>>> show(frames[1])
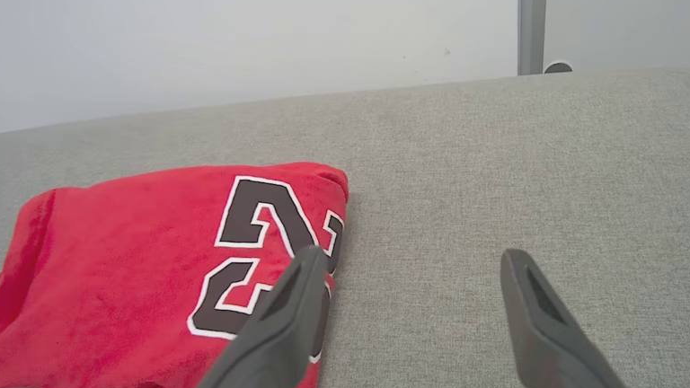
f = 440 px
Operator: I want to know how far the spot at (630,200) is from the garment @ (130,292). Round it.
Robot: 12 inches.
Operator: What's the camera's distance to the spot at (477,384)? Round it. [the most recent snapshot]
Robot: 8 inches.
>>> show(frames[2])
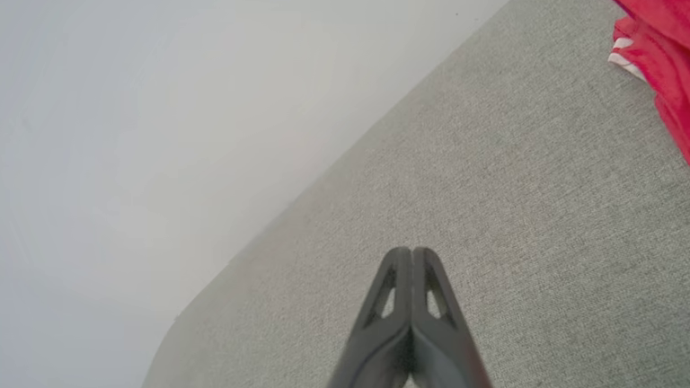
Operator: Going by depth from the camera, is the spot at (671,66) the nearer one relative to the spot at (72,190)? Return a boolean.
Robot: True
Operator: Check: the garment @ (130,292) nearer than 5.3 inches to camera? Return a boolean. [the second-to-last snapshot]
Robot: False
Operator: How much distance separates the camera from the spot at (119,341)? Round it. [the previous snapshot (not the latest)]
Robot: 9 inches.
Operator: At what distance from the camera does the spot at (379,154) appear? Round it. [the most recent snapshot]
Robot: 15 inches.
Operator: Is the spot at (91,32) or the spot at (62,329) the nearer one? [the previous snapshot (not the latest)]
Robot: The spot at (62,329).
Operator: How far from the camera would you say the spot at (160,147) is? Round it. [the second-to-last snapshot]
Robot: 18 inches.
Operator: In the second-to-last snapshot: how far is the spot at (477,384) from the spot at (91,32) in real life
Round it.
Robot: 30 inches.
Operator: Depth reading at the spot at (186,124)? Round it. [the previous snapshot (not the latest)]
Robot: 19 inches.
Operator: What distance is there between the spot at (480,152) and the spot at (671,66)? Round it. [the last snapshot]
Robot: 5 inches.
